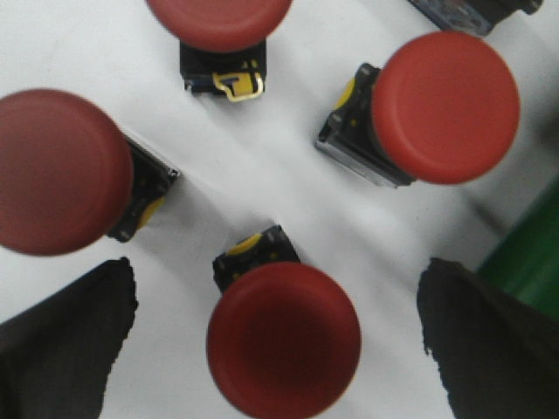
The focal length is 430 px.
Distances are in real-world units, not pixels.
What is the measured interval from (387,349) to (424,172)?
0.345 feet

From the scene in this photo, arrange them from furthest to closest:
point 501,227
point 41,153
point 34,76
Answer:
1. point 501,227
2. point 34,76
3. point 41,153

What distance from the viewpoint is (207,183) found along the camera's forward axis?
0.574 feet

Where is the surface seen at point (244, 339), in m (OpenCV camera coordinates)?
(-0.009, 0.036, 0.103)

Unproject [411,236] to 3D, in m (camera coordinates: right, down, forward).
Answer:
(0.056, 0.020, 0.184)

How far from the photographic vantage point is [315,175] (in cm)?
18.0

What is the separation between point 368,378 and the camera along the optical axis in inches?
7.20

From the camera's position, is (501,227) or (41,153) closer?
(41,153)

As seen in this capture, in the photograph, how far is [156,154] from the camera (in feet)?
0.57

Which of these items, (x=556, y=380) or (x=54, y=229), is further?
(x=54, y=229)

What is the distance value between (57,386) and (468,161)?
0.10 metres

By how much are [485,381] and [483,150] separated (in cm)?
5.4

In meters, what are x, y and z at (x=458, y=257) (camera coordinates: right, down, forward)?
(0.077, 0.029, 0.186)

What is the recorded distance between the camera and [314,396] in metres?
0.10

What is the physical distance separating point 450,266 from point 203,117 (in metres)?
0.11

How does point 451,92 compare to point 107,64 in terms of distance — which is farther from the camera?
point 107,64

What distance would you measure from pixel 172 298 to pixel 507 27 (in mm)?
184

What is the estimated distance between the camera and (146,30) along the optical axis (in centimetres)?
17.2

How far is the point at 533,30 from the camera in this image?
0.19 metres

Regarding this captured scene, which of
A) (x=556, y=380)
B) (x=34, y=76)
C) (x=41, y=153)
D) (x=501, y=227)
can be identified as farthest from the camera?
(x=501, y=227)

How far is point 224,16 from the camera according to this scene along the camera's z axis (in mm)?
102

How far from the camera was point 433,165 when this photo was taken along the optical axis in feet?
0.35

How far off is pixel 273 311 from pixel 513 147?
142mm
